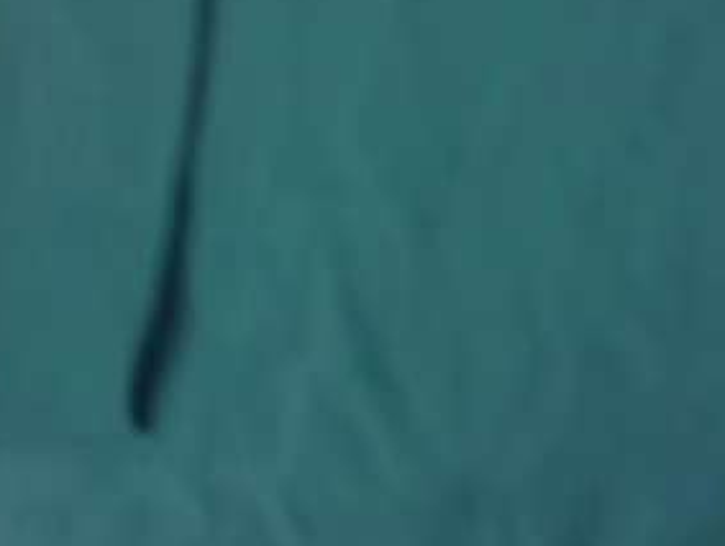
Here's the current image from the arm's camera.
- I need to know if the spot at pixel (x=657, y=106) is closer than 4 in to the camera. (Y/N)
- N.
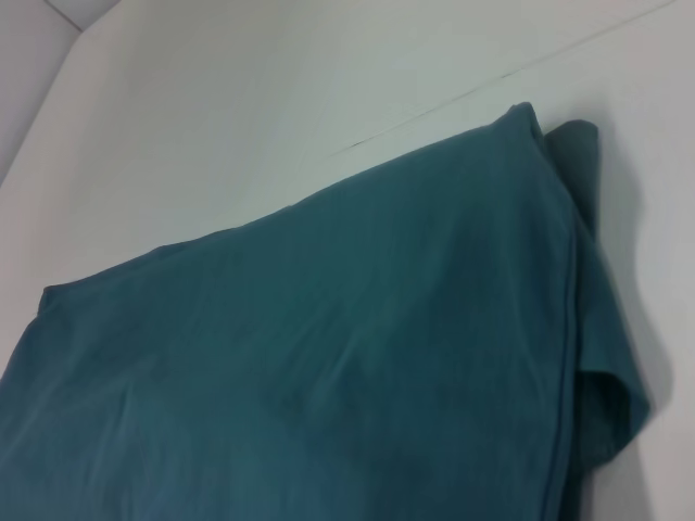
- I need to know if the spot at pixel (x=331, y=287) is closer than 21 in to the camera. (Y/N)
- Y.
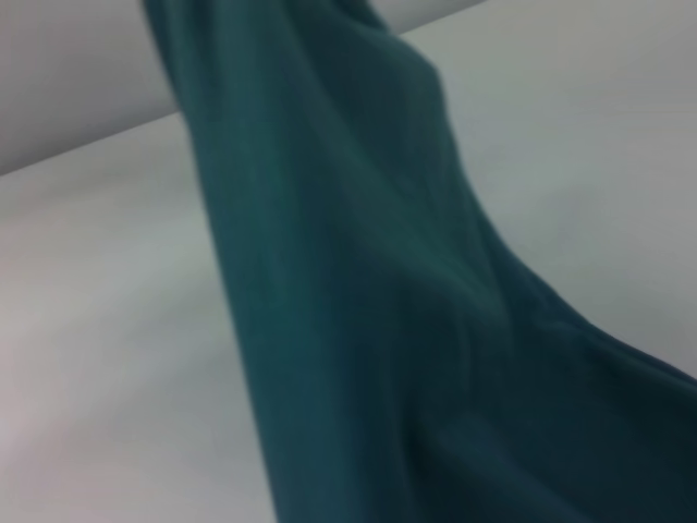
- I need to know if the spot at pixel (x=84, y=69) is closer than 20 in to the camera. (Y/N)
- N.
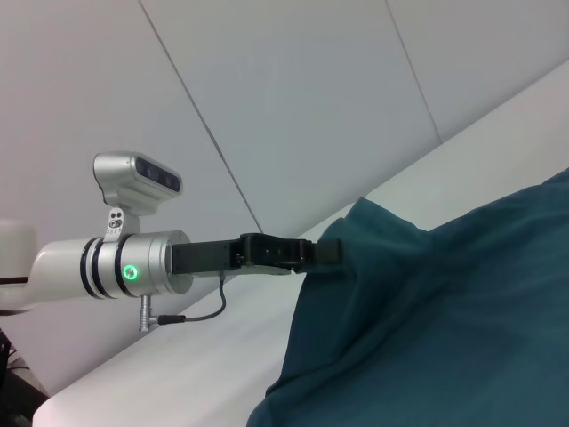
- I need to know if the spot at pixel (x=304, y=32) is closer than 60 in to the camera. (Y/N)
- Y.
